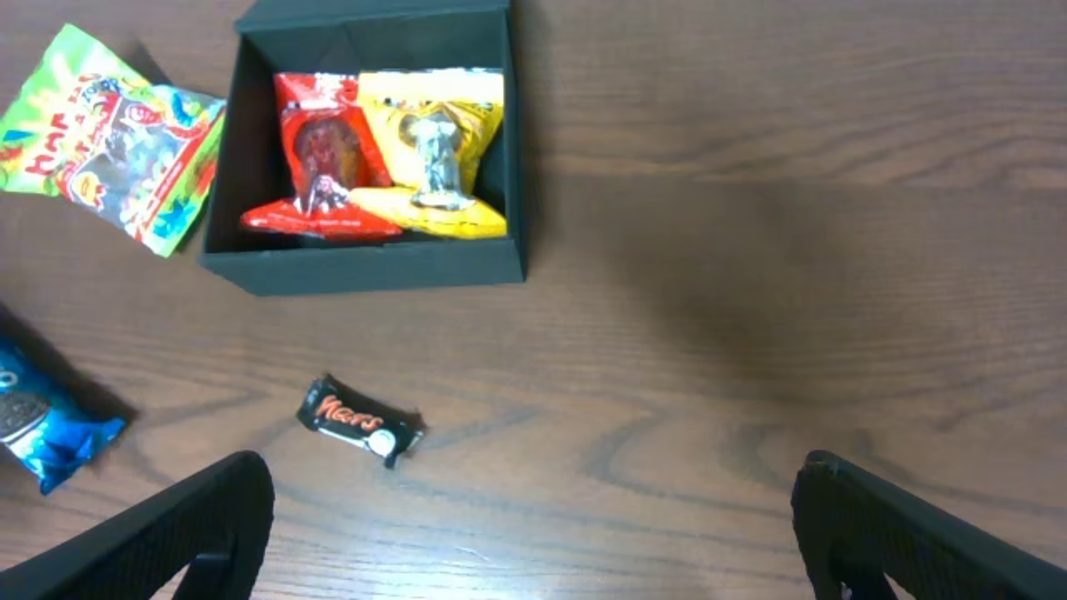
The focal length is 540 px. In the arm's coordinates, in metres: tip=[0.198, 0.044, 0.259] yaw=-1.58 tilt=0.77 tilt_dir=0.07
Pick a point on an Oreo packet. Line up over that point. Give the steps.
Oreo packet: pixel (50, 432)
Going straight down, the gripper lands at: (561, 492)
Gap right in the picture ~ -0.327 m
Gap up in the picture ~ 0.032 m
Picture right, in the arm's axes = (cos(yaw), sin(yaw)) = (cos(-1.58), sin(-1.58)) = (-0.009, -1.000)
Picture up, in the arm's axes = (-sin(yaw), cos(yaw)) = (1.000, -0.009)
Move = gap right * picture right + gap up * picture up = -0.327 * (-0.009, -1.000) + 0.032 * (1.000, -0.009) = (0.035, 0.327) m
Target = tip + move = (0.198, 0.044) + (0.035, 0.327) = (0.233, 0.371) m
Distance to move = sqrt(0.035**2 + 0.327**2) = 0.329 m
Lined up before the move (within 0.02 m)? 0.329 >= 0.02, so no
